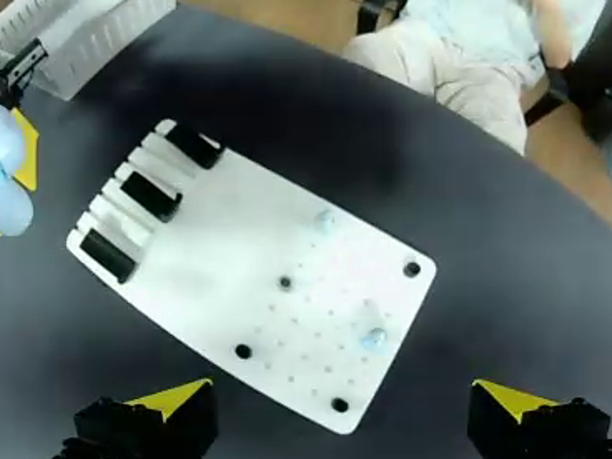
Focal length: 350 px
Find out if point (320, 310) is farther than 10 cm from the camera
Yep

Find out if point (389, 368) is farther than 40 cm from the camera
Nope

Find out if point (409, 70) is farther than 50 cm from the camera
Yep

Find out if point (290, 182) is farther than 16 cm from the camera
Yep

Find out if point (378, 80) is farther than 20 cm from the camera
Yep

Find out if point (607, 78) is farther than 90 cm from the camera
Yep

